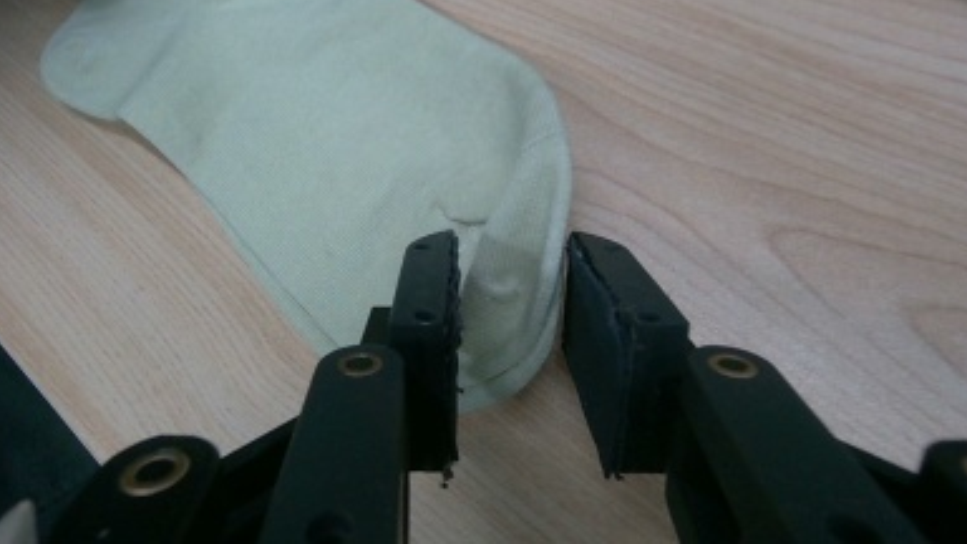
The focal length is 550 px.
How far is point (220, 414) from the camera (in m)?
0.13
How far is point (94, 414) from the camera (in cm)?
13.8
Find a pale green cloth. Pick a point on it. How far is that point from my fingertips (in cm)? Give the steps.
Where the fingertips would meet: pixel (508, 273), depth ≈ 11.2 cm
Pale green cloth: pixel (356, 127), depth ≈ 13.6 cm
Ahead = object depth - fingertip depth = 13.6 - 11.2 = 2.4 cm
Right of the fingertips ≈ -3.6 cm
Down from the fingertips ≈ -3.5 cm
Total distance = sqrt(ahead^2 + right^2 + down^2) = sqrt(2.4^2 + (-3.6)^2 + (-3.5)^2) = 5.6 cm
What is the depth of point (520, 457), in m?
0.11
